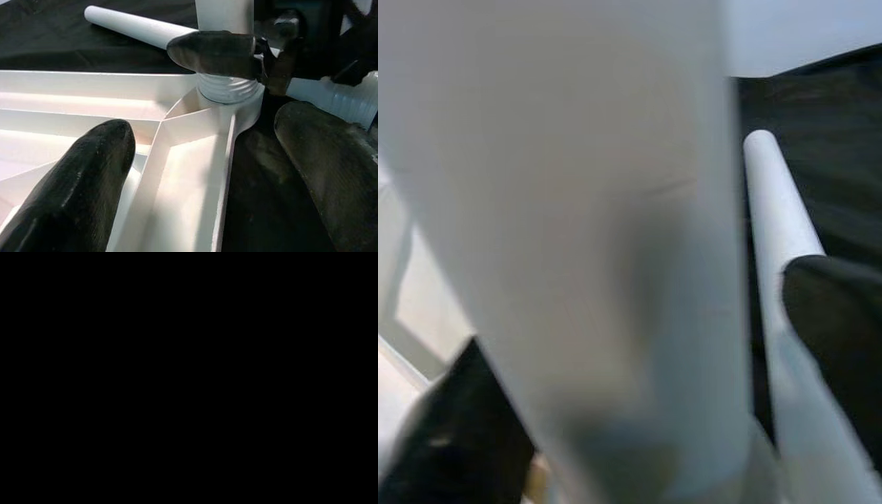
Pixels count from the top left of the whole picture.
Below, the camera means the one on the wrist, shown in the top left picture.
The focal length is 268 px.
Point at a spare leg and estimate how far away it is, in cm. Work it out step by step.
Pixel: (134, 28)
Endpoints: (136, 39), (141, 16)
Span in pixels = sqrt((141 - 136)**2 + (39 - 16)**2) = 24 px
Physical span ~ 2.7 cm
Distance = focal length * physical span / span in pixels = 268 * 2.7 / 24 = 30.2 cm
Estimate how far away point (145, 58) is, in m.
0.312
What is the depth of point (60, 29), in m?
0.383
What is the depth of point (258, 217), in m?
0.166
